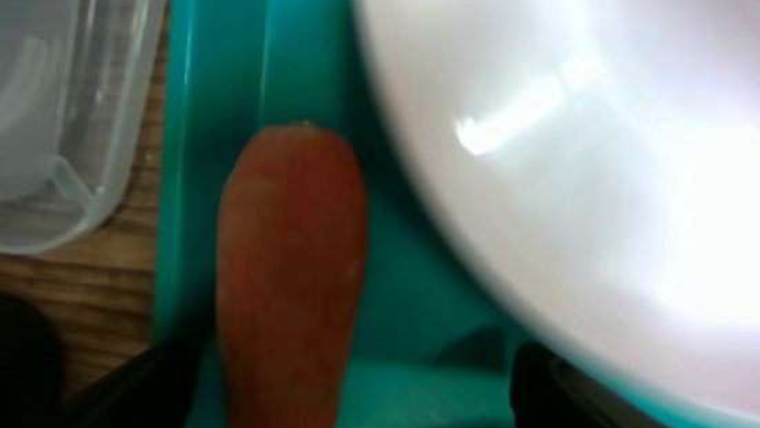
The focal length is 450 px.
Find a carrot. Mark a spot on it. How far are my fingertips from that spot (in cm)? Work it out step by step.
Where the fingertips would meet: at (350, 360), depth ~ 9.5 cm
Carrot: at (290, 256), depth ~ 8.0 cm
Ahead = object depth - fingertip depth = 8.0 - 9.5 = -1.5 cm
Right of the fingertips ~ -1.0 cm
Down from the fingertips ~ -2.4 cm
Distance = sqrt(ahead**2 + right**2 + down**2) = sqrt((-1.5)**2 + (-1.0)**2 + (-2.4)**2) = 3.0 cm
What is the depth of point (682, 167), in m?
0.096
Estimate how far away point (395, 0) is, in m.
0.093
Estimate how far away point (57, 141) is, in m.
0.105
